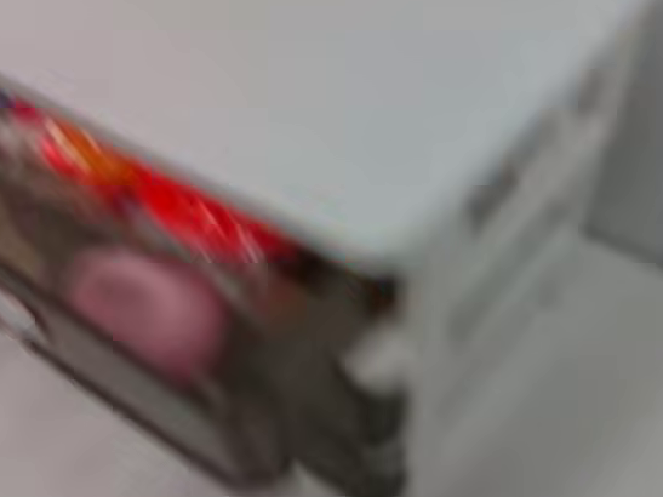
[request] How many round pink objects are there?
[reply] Just one
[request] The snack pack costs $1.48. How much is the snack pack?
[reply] $1.48
[request] What depth would a depth sensor at the camera report for point 135,449? Use meters. Roughly is fine.
[reply] 0.52
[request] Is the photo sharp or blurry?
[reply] Very blurry
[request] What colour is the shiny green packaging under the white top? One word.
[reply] Red
